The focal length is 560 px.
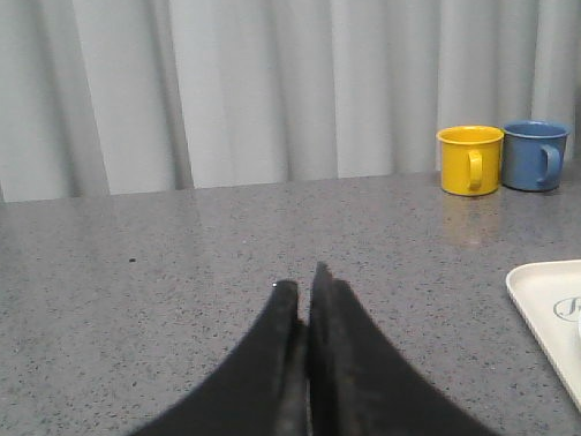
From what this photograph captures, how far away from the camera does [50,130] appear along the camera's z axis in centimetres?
76.4

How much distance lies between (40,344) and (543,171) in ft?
1.764

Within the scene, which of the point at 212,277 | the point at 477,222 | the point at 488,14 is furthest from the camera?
the point at 488,14

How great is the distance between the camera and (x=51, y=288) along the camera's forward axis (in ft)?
1.812

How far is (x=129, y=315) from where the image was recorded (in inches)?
19.43

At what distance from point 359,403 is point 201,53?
68.6 cm

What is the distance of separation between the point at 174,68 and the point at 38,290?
0.331 m

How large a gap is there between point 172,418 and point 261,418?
11 millimetres

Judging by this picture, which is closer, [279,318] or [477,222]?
[279,318]

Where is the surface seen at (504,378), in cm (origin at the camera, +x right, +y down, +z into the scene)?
(14.0, 10.5, 37.1)

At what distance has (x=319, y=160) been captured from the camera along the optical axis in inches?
30.36

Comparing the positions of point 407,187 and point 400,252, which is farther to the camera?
point 407,187

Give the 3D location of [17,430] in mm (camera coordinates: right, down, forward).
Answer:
(-173, 135, 377)

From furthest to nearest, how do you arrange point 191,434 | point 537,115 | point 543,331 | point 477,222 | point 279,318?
1. point 537,115
2. point 477,222
3. point 543,331
4. point 279,318
5. point 191,434

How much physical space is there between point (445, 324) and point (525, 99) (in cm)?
41.8

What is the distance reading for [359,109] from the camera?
73.0 cm

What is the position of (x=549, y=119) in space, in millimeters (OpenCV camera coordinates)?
(334, -127, 715)

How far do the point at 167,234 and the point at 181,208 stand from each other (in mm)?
84

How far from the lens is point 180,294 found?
0.519 meters

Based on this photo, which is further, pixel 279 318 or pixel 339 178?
pixel 339 178

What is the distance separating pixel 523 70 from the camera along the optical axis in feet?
2.324

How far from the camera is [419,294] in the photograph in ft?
1.564

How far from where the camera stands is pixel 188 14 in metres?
0.690
